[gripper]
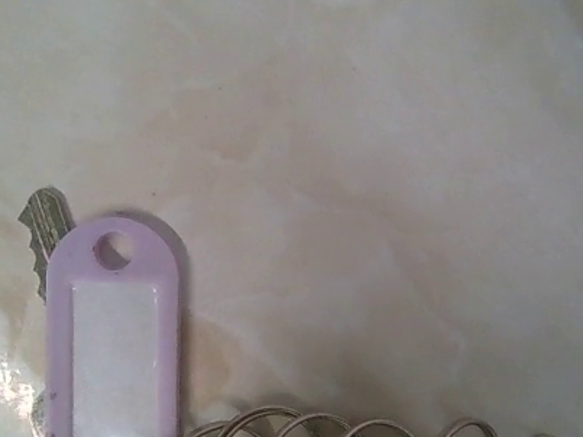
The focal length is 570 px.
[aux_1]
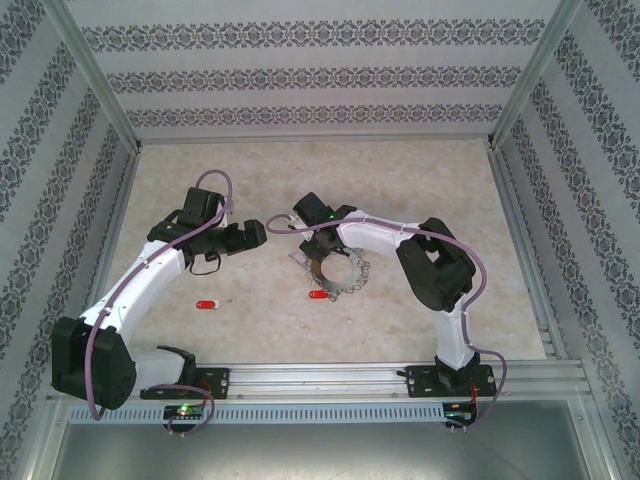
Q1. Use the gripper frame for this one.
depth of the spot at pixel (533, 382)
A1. Approx. 10.3 centimeters.

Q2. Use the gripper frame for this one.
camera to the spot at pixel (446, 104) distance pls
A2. Approx. 10.3 centimeters.

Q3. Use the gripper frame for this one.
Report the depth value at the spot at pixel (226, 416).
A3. Approx. 10.6 centimeters.

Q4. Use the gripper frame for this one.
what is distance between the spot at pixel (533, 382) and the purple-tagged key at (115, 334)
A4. Approx. 7.8 centimeters.

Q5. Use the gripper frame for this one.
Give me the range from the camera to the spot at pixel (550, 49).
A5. Approx. 10.2 centimeters.

